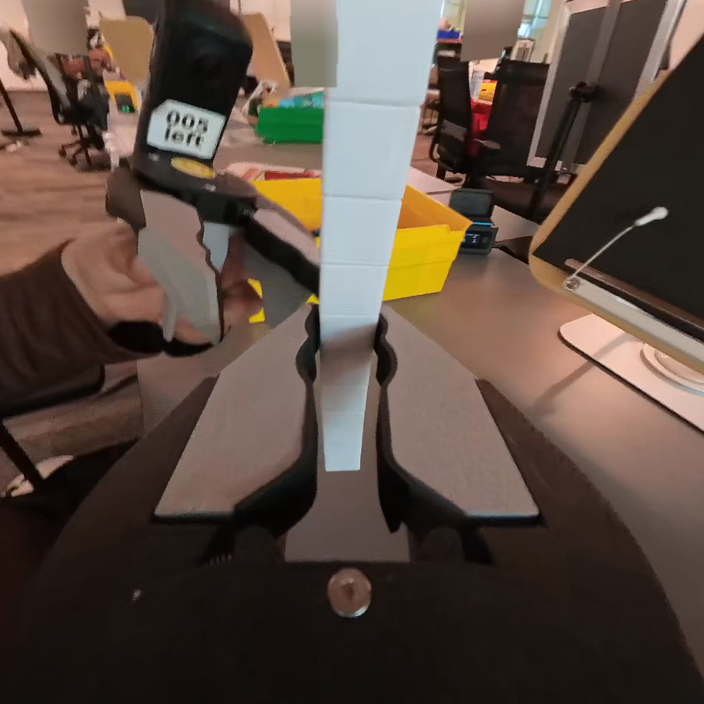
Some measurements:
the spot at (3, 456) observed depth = 1064 millimeters
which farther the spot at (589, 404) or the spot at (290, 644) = the spot at (589, 404)
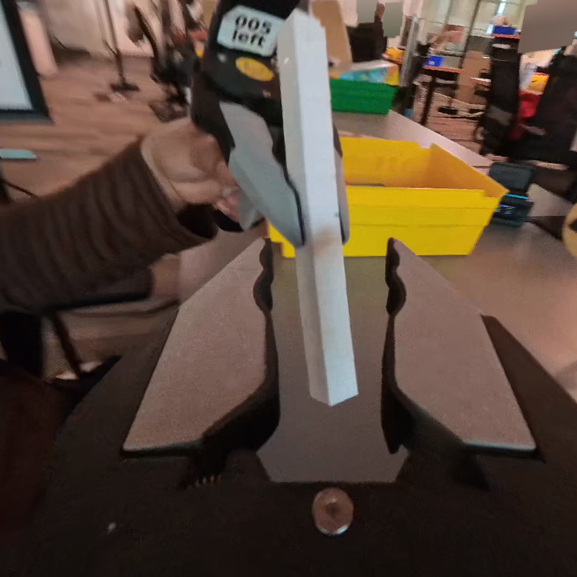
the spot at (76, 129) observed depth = 3343 millimeters
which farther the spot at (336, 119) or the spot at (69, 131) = the spot at (69, 131)
